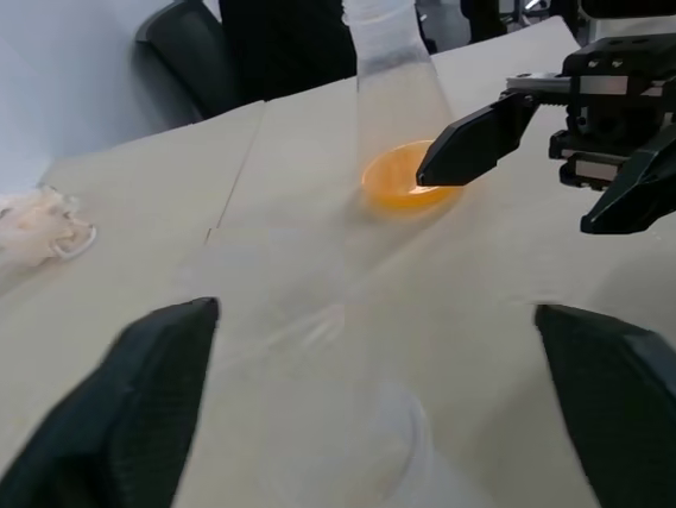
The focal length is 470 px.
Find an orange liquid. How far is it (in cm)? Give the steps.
Pixel: (390, 189)
Endpoints: (398, 148), (418, 208)
Apparent size = √((418 − 398)² + (208 − 148)²) = 63 px
Real size ≈ 5.1 cm
Distance = focal length × real size ÷ apparent size = 470 × 5.1 ÷ 63 = 38.0 cm
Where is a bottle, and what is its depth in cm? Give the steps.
Pixel: (404, 110)
Endpoints: (358, 108), (444, 99)
Apparent size = √((444 − 358)² + (108 − 99)²) = 86 px
Real size ≈ 6.8 cm
Distance = focal length × real size ÷ apparent size = 470 × 6.8 ÷ 86 = 37.2 cm
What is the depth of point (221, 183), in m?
0.541
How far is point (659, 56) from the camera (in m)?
0.173
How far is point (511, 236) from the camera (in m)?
0.329
